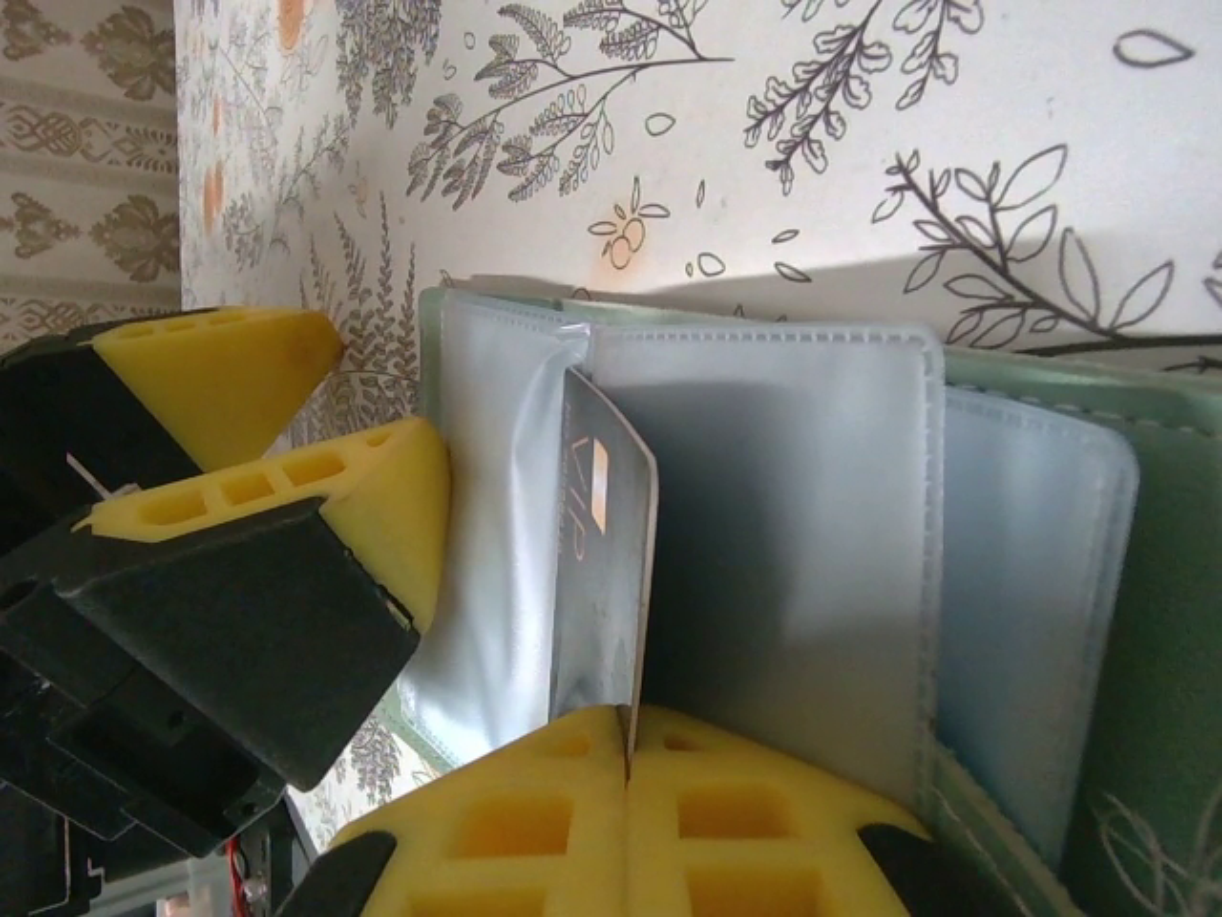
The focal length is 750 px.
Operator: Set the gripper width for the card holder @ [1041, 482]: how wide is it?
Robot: roughly 0.5 in
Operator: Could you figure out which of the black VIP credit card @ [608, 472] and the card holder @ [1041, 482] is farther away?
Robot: Probably the black VIP credit card.
